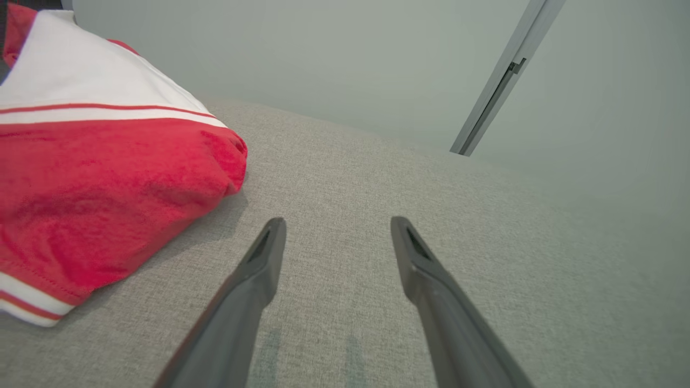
Q: The garment at (103,178) — depth?
A: 13.4 cm.
Q: Work out which of pixel (358,30) and pixel (456,157) is closer to the camera.
A: Pixel (456,157) is nearer.
Q: What's the distance from my viewpoint to pixel (218,165)?
A: About 17.7 cm.
